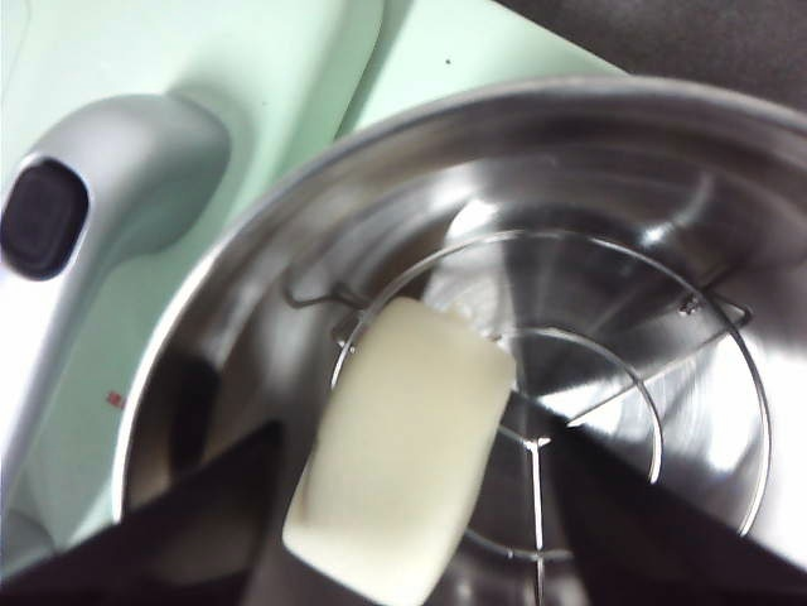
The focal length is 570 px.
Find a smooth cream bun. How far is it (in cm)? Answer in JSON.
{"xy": [416, 380], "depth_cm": 10.7}
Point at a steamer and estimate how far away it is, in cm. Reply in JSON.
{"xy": [605, 166], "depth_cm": 11.1}
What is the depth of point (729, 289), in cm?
13.3
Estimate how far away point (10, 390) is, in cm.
11.6
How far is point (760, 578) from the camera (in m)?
0.07
